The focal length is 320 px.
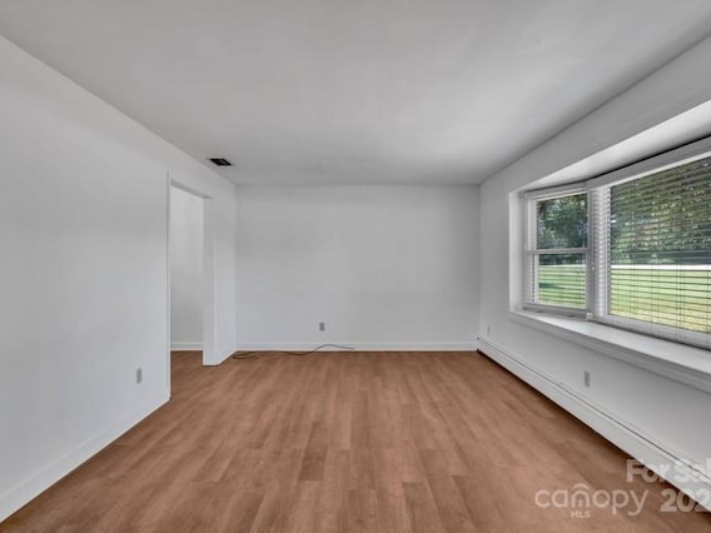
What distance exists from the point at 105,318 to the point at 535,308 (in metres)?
4.15

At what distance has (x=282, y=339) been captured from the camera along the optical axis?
15.4ft

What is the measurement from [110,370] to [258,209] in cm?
291

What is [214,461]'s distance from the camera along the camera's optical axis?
2092mm

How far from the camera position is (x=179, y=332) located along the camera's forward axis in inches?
190

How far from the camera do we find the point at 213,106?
228 cm

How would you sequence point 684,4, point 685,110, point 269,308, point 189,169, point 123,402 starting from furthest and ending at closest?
1. point 269,308
2. point 189,169
3. point 123,402
4. point 685,110
5. point 684,4

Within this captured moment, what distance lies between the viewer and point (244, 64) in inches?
70.1

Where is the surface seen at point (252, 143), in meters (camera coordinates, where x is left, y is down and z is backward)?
(0.98, -1.17, -3.00)

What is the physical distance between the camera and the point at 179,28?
58.9 inches

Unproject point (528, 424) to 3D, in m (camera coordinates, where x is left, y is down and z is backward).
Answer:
(-1.40, 1.28, -2.55)

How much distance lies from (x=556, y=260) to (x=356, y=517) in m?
3.17

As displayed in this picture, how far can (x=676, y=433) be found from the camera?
1842 millimetres

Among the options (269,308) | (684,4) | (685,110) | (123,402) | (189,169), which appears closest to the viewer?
(684,4)

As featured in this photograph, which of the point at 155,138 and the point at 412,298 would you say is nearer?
the point at 155,138

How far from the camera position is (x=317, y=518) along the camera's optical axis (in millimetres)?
1610

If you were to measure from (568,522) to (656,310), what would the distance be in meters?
1.73

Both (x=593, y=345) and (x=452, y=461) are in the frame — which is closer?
(x=452, y=461)

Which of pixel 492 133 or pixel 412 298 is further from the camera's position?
pixel 412 298

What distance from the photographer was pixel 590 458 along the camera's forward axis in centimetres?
210

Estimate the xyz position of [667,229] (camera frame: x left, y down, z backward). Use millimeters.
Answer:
(-2272, -269, -2303)

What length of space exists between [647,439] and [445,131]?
103 inches

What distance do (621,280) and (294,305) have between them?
3807 mm
